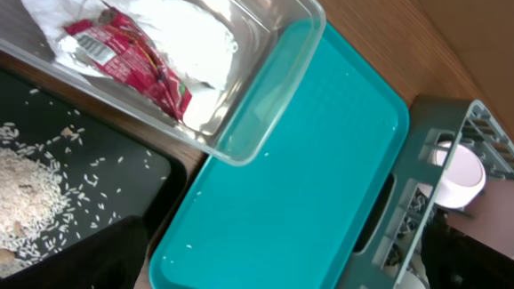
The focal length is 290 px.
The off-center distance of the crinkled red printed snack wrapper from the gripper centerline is 0.147 m to the left.
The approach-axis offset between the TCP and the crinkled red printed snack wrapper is 0.187 m.
